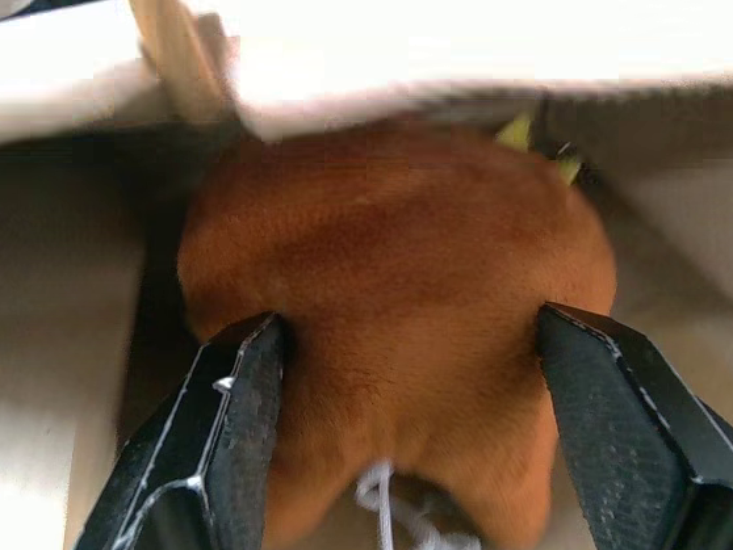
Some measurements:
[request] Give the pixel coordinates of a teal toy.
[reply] I don't see any teal toy in this image.
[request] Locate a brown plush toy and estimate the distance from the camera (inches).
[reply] (394, 253), 3.7 in
